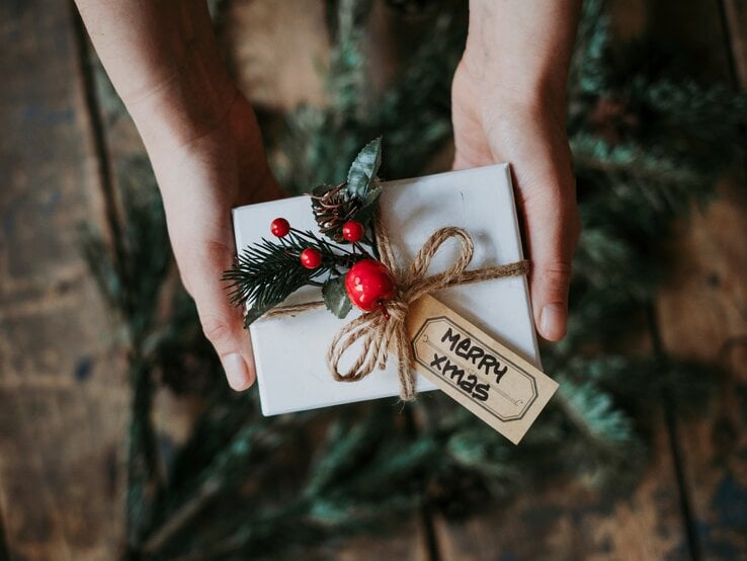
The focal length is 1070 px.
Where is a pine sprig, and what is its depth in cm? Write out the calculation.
Pixel: (283, 270)
Endpoints: (229, 290), (358, 244)
Apparent size = sqrt((358 - 229)^2 + (290 - 244)^2) = 137 px
Physical size ≈ 7.4 cm
Distance from the camera = focal length * physical size / apparent size = 1070 * 7.4 / 137 = 57.8 cm
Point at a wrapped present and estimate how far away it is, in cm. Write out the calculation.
Pixel: (406, 234)
Endpoints: (254, 355), (518, 237)
Apparent size = sqrt((518 - 254)^2 + (355 - 237)^2) = 289 px
Physical size ≈ 16.3 cm
Distance from the camera = focal length * physical size / apparent size = 1070 * 16.3 / 289 = 60.3 cm
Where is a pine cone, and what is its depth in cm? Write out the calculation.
Pixel: (334, 210)
Endpoints: (330, 237), (338, 184)
Apparent size = sqrt((338 - 330)^2 + (237 - 184)^2) = 54 px
Physical size ≈ 2.9 cm
Distance from the camera = focal length * physical size / apparent size = 1070 * 2.9 / 54 = 57.5 cm
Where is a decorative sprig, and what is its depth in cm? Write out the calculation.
Pixel: (310, 249)
Endpoints: (245, 316), (381, 162)
Apparent size = sqrt((381 - 245)^2 + (316 - 162)^2) = 205 px
Physical size ≈ 11.1 cm
Distance from the camera = focal length * physical size / apparent size = 1070 * 11.1 / 205 = 57.9 cm
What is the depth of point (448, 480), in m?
0.85
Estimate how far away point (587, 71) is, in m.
0.77
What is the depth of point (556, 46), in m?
0.66
